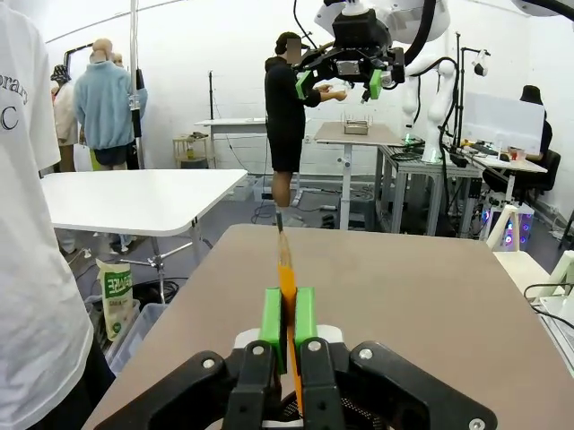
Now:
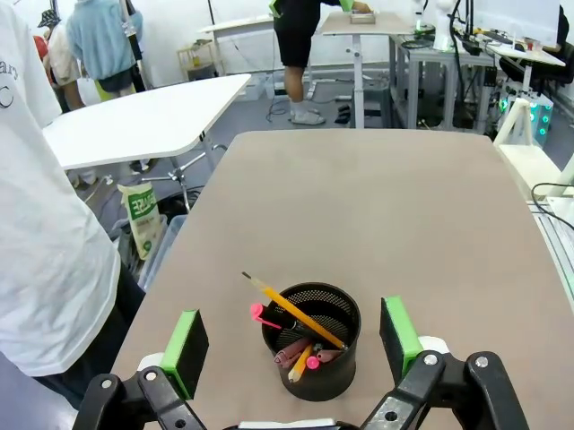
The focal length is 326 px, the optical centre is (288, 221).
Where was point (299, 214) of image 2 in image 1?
hidden
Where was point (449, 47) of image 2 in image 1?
[437, 159]
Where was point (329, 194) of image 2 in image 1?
[328, 292]
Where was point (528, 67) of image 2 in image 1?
[512, 176]
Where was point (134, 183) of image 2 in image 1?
[112, 262]
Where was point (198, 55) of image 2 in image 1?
[193, 148]
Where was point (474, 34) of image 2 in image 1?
[461, 146]
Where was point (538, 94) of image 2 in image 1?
[520, 203]
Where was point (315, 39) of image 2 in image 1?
[306, 147]
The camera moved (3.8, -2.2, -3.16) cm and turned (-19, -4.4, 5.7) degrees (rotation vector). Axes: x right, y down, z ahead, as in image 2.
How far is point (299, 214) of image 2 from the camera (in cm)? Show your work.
In image 1: hidden, so can't triangulate
Depth by eye ≈ 51.6 cm
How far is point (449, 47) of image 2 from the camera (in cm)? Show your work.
In image 1: (437, 159)
Lens distortion: too large to triangulate
Depth by eye ≈ 175.1 cm
